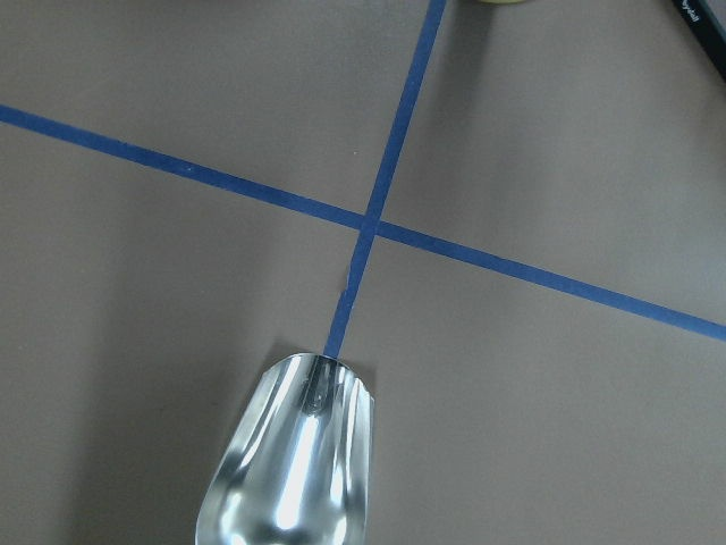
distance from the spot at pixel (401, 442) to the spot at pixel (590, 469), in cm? Best guess: 13.3 cm.
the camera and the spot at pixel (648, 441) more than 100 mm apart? Yep.
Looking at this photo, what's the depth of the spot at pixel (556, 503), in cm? Close to 35.7 cm.
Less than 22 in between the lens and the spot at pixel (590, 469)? Yep.
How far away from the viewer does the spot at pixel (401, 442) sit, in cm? Close to 34.7 cm.
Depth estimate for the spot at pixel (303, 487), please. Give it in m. Approximately 0.314 m.
